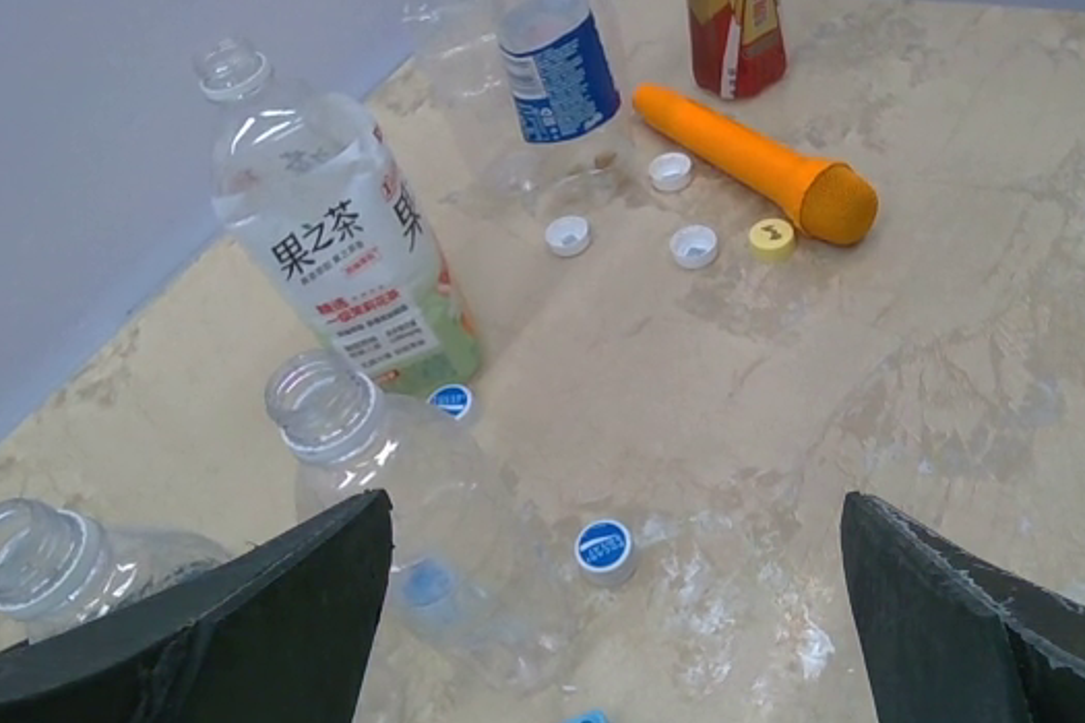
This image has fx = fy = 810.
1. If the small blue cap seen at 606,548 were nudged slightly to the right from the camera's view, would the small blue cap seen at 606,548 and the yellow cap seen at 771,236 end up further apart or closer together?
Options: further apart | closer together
closer together
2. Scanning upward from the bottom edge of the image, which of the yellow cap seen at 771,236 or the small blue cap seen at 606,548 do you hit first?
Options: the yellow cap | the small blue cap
the small blue cap
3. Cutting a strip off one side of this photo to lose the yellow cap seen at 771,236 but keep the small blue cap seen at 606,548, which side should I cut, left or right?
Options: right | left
right
